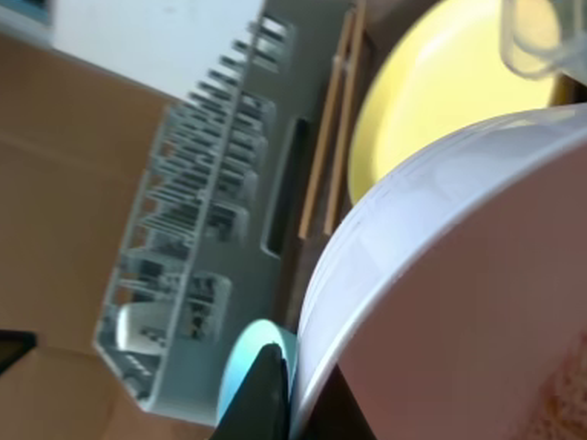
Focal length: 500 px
**Quick one: depth of the spot at (11, 128)?**
In this image, the depth of the spot at (11, 128) is roughly 39.3 inches.

**What is the distance between the camera and the spot at (432, 115)?**
In camera coordinates, the spot at (432, 115) has a depth of 14.0 inches.

**What's the camera depth reading for the spot at (518, 365)?**
The range from the camera to the spot at (518, 365) is 4.7 inches.

